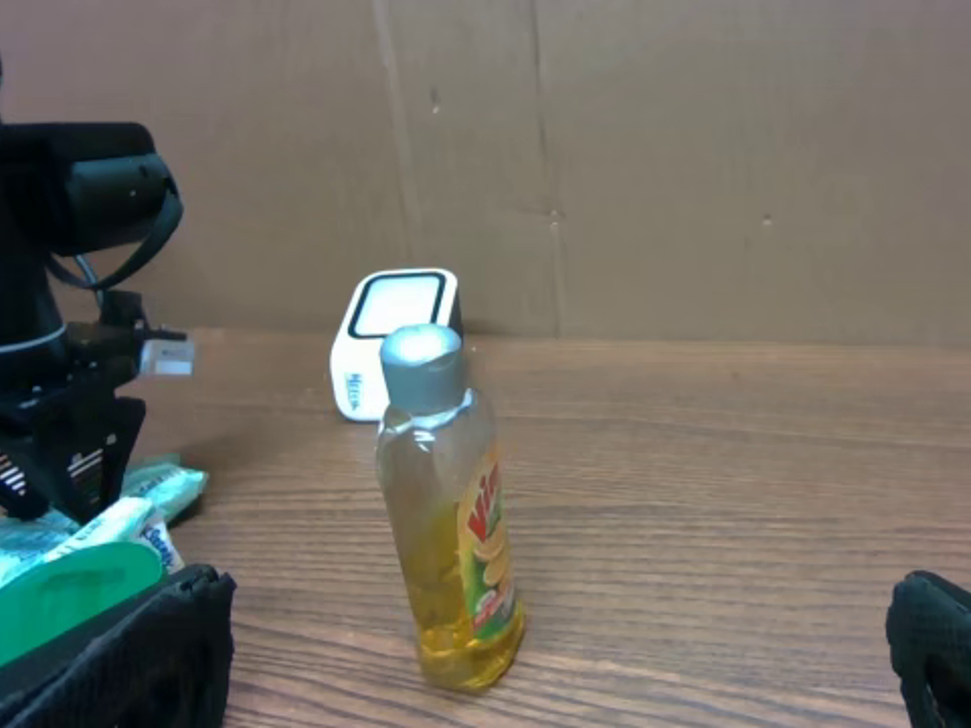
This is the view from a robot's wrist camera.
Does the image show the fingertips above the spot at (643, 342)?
No
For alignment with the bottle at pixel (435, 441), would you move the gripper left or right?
Left
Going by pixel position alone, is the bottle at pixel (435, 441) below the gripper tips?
No
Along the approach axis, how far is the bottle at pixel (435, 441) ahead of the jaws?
Roughly 141 mm
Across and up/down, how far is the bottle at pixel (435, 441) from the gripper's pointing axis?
54 mm to the left, then 60 mm down
